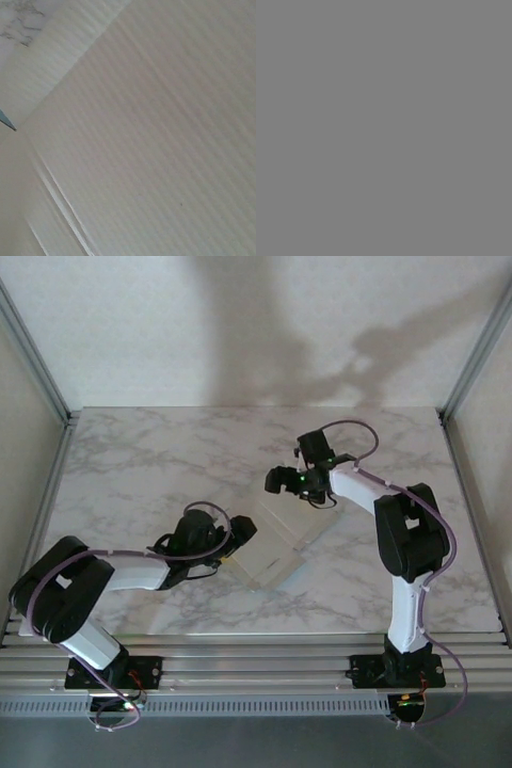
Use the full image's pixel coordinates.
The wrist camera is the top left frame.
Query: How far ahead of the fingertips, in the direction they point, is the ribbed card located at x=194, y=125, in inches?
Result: approx. 1.8 inches
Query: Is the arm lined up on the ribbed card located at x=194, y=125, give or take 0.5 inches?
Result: no
